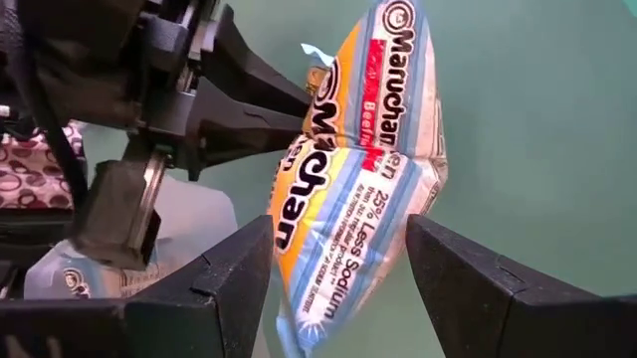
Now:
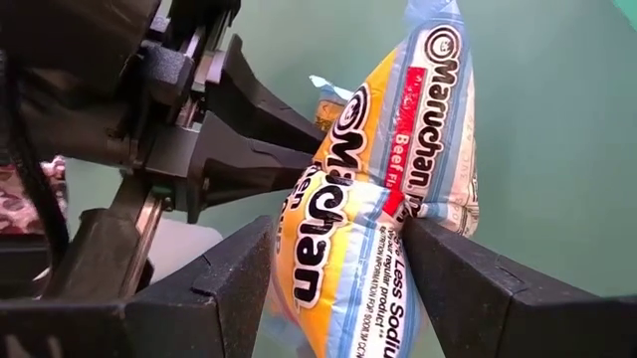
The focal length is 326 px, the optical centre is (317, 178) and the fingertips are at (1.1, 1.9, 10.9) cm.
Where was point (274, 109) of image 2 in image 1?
[264, 76]
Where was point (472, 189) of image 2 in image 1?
[436, 143]
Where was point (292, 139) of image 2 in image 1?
[281, 103]
